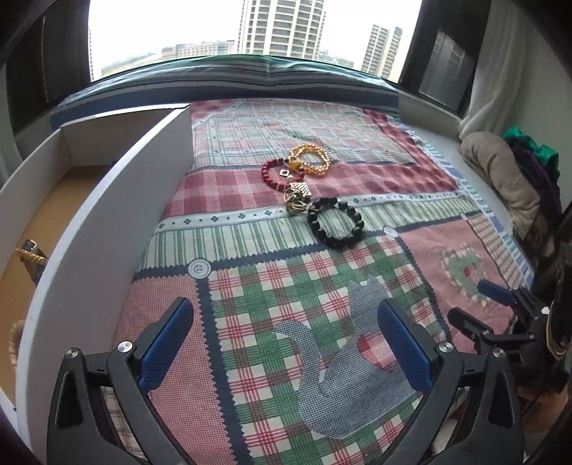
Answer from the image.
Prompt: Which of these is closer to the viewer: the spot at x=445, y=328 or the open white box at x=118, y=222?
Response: The open white box at x=118, y=222

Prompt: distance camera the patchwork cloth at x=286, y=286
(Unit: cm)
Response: About 21.5 cm

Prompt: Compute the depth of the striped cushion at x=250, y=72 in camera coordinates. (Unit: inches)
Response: About 18.8 in

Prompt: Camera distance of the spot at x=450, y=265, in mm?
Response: About 258 mm

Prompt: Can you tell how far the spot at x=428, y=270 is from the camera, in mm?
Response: About 246 mm

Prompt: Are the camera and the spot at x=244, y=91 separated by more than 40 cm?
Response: Yep

